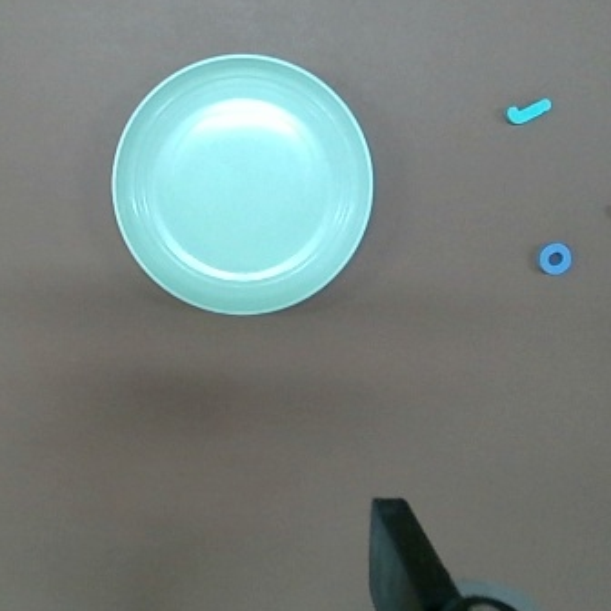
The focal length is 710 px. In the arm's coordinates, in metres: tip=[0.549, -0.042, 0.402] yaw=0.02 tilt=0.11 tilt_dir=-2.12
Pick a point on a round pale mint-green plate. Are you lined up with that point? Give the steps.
Round pale mint-green plate: pixel (242, 184)
Spot straight below the gripper: (225, 236)
Error right in the picture ≈ 0.015 m
Error up in the picture ≈ 0.041 m
Picture right, in the arm's axes = (cos(yaw), sin(yaw)) = (cos(0.02), sin(0.02)) = (1.000, 0.020)
Picture up, in the arm's axes = (-sin(yaw), cos(yaw)) = (-0.020, 1.000)
Move = error right × picture right + error up × picture up = 0.015 × (1.000, 0.020) + 0.041 × (-0.020, 1.000) = (0.014, 0.041) m
Target = tip + move = (0.549, -0.042) + (0.014, 0.041) = (0.563, -0.001) m
Distance to move = √(0.014² + 0.041²) = 0.043 m
Lined up (within 0.02 m)? 0.043 ≥ 0.02, so no
